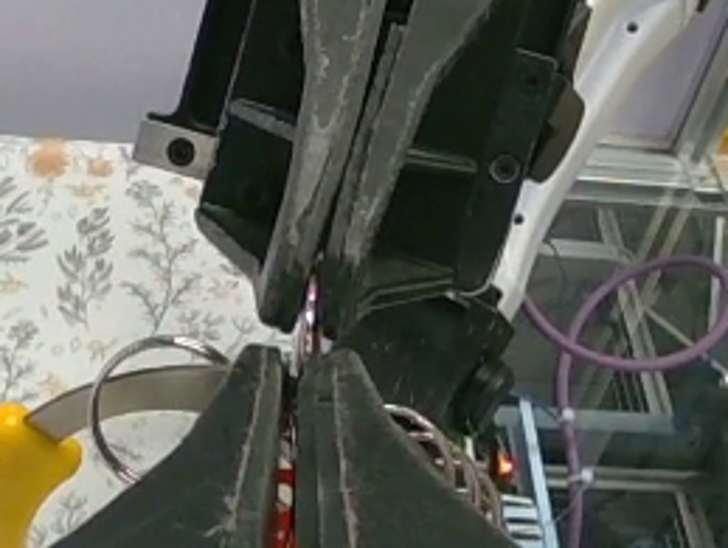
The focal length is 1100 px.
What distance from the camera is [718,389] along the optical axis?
712mm

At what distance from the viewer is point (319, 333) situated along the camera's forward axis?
0.480 ft

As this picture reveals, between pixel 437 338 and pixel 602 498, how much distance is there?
22.8 cm

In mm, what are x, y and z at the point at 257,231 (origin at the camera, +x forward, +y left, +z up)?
(199, 20, 8)

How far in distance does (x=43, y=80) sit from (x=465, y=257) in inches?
26.03

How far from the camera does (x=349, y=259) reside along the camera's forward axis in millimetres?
147

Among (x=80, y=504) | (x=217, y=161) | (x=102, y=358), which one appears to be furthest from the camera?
(x=102, y=358)

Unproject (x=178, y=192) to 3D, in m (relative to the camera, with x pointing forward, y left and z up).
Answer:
(0.771, 0.132, 0.058)

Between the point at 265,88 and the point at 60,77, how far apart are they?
64.5 centimetres

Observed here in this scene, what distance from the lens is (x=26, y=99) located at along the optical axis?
2.693 ft

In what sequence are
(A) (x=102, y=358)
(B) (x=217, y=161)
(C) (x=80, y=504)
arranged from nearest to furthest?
(B) (x=217, y=161)
(C) (x=80, y=504)
(A) (x=102, y=358)

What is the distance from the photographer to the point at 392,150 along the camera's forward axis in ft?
0.52

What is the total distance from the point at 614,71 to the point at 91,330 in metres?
0.35

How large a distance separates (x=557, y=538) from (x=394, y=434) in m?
0.54

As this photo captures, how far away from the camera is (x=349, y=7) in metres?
0.17

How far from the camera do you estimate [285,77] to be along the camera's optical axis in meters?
0.21

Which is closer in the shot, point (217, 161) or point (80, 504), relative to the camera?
point (217, 161)

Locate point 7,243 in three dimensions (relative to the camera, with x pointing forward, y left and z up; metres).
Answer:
(0.713, 0.236, 0.021)

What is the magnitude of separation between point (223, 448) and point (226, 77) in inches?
5.27

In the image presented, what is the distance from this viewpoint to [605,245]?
79.5 cm

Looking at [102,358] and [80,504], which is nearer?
[80,504]

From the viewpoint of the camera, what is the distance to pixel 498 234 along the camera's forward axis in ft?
0.73
